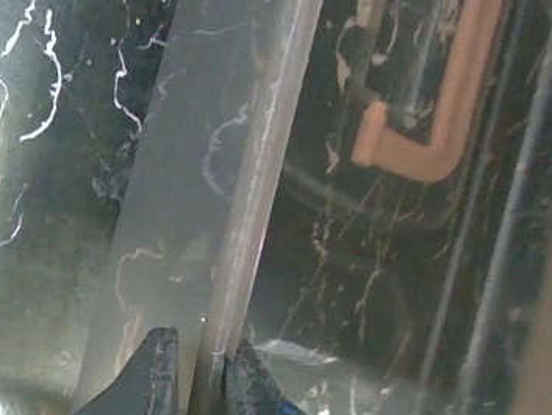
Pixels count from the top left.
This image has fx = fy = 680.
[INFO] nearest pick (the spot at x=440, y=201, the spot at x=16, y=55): the spot at x=16, y=55
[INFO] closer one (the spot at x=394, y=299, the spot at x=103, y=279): the spot at x=103, y=279
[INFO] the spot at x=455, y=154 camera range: 0.317 m
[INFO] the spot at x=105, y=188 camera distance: 0.216 m
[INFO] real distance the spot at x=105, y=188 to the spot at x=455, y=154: 0.170 m
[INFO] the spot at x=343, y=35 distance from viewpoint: 0.275 m
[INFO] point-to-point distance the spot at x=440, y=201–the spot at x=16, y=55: 0.193 m
